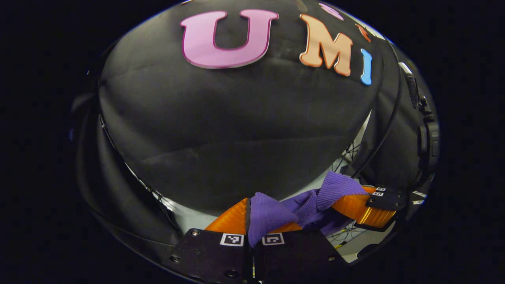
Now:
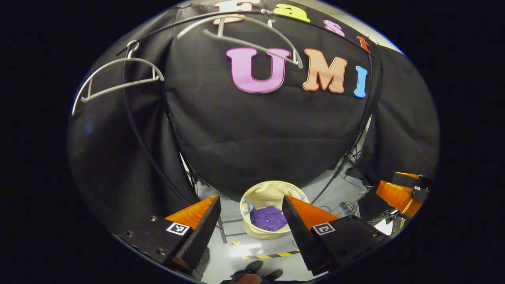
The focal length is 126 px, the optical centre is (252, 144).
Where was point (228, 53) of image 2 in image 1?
[183, 21]
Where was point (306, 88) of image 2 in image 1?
[305, 62]
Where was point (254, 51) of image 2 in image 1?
[222, 13]
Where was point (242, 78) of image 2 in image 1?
[198, 49]
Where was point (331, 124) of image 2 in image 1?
[336, 118]
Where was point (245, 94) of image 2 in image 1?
[205, 74]
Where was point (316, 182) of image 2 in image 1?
[308, 186]
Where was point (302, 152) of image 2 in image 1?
[295, 157]
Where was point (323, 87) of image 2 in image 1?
[328, 65]
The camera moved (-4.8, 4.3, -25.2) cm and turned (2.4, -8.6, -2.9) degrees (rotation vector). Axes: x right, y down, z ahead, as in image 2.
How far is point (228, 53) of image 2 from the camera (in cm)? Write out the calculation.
In image 1: (183, 21)
Lens distortion: too large to triangulate
Depth ≈ 41.9 cm
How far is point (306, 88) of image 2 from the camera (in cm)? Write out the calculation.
In image 1: (305, 62)
Lens distortion: too large to triangulate
Depth ≈ 53.0 cm
